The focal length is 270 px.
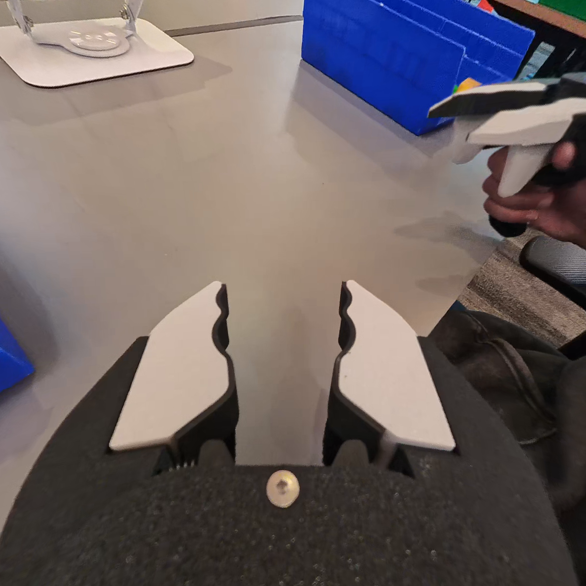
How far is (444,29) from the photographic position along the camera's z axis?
47.5cm

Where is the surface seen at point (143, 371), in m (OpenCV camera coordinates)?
(-0.043, 0.023, 0.076)

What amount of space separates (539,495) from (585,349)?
1.534ft

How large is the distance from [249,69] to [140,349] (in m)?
0.510

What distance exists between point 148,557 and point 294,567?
0.022 m

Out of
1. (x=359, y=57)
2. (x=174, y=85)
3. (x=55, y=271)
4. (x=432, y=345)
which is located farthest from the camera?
(x=359, y=57)

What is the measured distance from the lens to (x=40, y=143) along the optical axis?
0.269m

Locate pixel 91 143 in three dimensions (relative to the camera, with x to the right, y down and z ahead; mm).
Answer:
(-211, -155, 282)

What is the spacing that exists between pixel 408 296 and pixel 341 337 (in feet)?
0.522

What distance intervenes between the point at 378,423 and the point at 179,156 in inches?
12.85

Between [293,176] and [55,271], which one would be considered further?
[293,176]

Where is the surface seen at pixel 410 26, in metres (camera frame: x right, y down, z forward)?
(0.143, -0.322, 0.341)

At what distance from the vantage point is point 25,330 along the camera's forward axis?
174mm

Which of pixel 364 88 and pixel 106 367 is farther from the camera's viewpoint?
pixel 364 88

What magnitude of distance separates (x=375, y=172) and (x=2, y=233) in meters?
0.372

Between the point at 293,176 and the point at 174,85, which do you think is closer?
the point at 293,176

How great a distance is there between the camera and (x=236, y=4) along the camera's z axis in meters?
0.582

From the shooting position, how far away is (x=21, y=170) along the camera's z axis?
0.809 feet

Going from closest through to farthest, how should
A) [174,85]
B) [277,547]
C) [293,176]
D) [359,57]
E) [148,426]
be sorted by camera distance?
[277,547] < [148,426] < [293,176] < [174,85] < [359,57]

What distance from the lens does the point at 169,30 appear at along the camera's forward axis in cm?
46.1

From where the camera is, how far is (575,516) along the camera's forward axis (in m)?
0.181

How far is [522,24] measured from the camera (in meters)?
1.251

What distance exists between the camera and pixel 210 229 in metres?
0.248
